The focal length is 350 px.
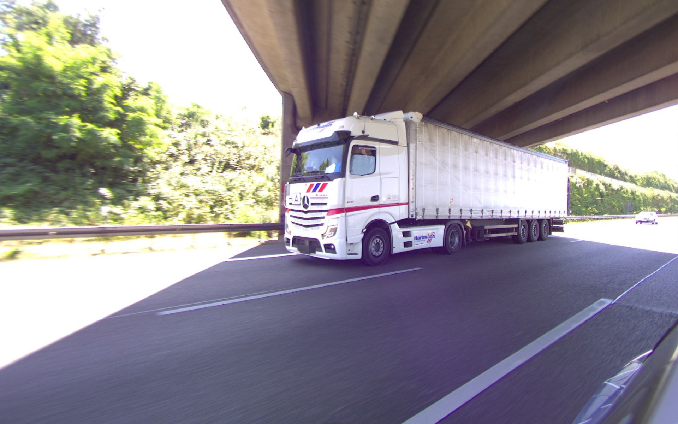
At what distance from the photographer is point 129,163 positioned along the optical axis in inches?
604

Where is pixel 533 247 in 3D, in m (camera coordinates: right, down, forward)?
(7.38, 1.43, 13.04)

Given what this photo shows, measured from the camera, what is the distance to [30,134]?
14.0m

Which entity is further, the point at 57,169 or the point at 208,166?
the point at 208,166

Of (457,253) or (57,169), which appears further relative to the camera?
(57,169)

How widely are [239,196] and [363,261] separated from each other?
11261mm

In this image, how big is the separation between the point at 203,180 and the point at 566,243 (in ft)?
56.0

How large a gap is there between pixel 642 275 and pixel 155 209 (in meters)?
16.3

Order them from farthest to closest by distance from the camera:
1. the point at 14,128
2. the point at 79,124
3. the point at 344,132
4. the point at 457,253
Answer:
the point at 14,128 → the point at 79,124 → the point at 457,253 → the point at 344,132

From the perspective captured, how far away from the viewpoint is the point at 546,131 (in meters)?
18.2

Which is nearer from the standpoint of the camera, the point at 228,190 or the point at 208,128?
the point at 228,190

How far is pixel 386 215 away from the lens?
907cm

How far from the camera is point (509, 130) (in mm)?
17634

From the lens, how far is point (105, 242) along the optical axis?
11784mm

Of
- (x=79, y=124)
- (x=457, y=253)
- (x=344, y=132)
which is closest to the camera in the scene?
(x=344, y=132)

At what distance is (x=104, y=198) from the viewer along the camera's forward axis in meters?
14.4

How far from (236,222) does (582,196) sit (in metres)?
54.0

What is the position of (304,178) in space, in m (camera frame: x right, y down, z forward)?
(-0.81, -0.77, 9.62)

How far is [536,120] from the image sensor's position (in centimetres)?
1529

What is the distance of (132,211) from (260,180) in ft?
24.3

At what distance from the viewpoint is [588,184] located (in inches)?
2163

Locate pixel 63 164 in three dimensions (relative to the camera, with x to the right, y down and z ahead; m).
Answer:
(-11.35, -1.76, 14.65)

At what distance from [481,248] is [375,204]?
19.3ft
